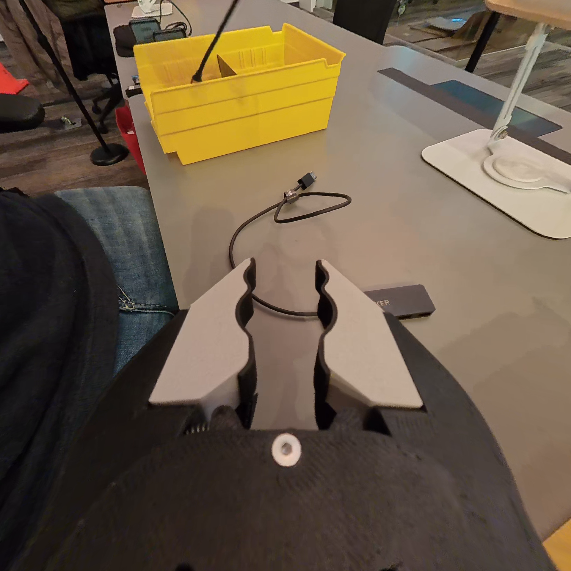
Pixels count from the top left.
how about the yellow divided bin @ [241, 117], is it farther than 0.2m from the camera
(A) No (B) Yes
B
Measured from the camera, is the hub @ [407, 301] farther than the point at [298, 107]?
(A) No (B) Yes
A
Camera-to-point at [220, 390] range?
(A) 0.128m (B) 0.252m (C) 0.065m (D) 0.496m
C
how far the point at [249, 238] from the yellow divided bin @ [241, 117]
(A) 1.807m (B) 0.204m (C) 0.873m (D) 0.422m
B
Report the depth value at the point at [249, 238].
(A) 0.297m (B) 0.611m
A
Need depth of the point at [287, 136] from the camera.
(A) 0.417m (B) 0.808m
A
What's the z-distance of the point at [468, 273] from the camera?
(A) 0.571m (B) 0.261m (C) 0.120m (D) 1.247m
B
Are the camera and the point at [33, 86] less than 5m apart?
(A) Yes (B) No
A
